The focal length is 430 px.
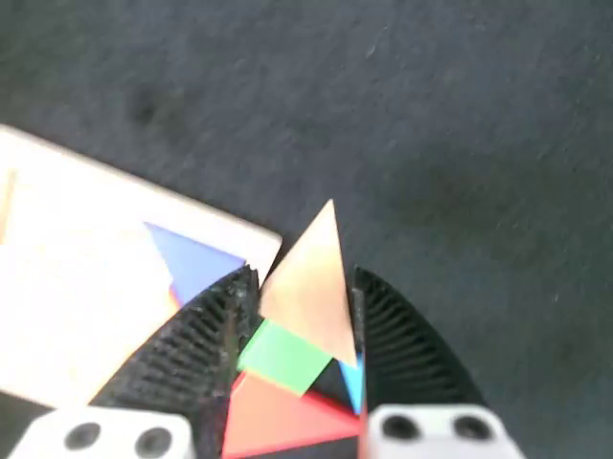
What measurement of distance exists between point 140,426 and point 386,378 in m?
0.047

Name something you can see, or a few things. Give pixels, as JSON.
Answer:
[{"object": "pale triangle", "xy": [316, 251]}]

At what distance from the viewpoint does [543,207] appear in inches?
7.66

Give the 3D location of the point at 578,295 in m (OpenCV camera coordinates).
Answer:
(0.133, 0.035, 0.210)

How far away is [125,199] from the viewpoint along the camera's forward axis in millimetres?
181

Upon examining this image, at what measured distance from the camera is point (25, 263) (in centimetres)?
19.4

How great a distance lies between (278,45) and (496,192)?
0.112 meters

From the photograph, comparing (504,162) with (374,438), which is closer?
(374,438)

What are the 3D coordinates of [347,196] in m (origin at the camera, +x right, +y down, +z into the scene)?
(0.020, -0.012, 0.190)

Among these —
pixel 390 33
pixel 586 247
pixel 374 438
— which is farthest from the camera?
pixel 586 247

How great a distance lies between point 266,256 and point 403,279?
6.6 cm

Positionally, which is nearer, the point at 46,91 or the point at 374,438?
the point at 374,438

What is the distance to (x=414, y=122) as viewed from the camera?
180mm

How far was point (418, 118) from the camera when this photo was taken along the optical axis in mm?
180

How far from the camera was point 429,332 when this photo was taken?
103 millimetres

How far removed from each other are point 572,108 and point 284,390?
0.589 ft

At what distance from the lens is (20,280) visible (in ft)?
0.644

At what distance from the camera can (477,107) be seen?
0.587ft
